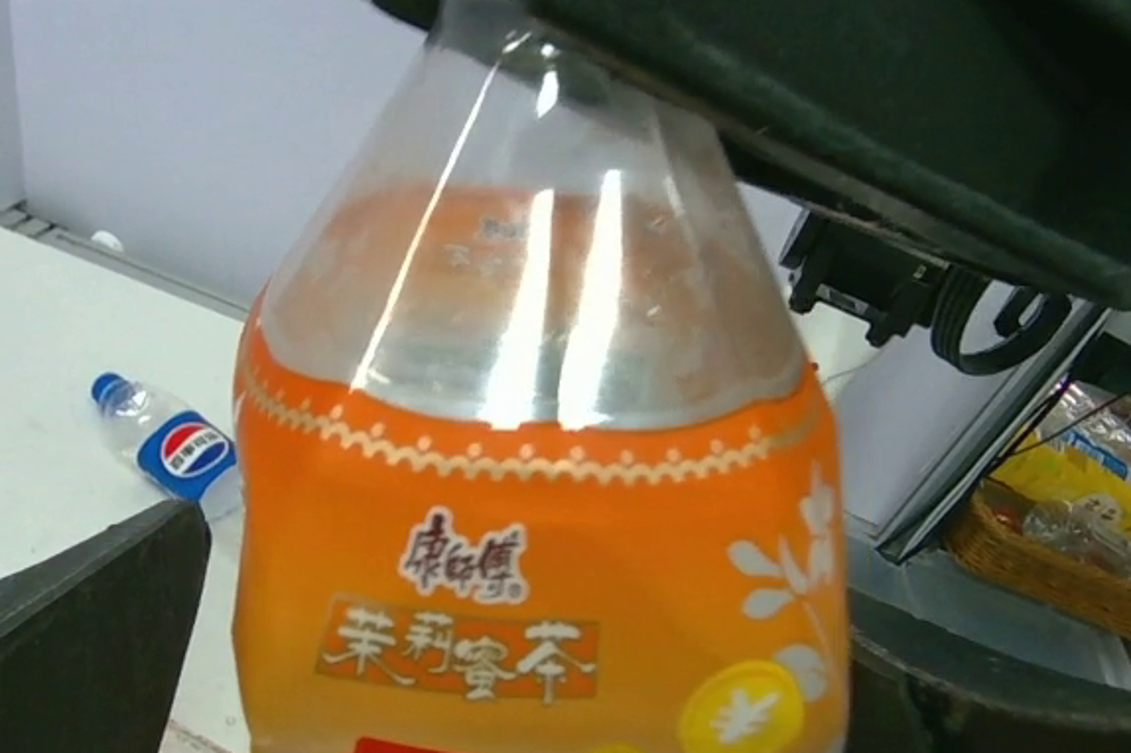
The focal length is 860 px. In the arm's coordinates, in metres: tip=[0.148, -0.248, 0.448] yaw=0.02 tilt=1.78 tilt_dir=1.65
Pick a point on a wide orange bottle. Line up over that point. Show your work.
Wide orange bottle: pixel (538, 608)
Spot straight below the gripper: below the picture
Gap right in the picture ~ -0.002 m
Gap up in the picture ~ -0.063 m (measured parallel to the ground, though from here the point appears above the landing spot)
Picture right, in the arm's axes = (cos(yaw), sin(yaw)) = (cos(0.02), sin(0.02)) = (1.000, 0.020)
Picture up, in the arm's axes = (-sin(yaw), cos(yaw)) = (-0.020, 1.000)
Move = gap right * picture right + gap up * picture up = -0.002 * (1.000, 0.020) + (-0.063) * (-0.020, 1.000) = (-0.001, -0.063) m
New position = tip + move = (0.148, -0.248) + (-0.001, -0.063) = (0.147, -0.311) m
Length of the move = sqrt((-0.001)**2 + (-0.063)**2) = 0.063 m
Already lined up (within 0.02 m)? 0.063 >= 0.02, so no
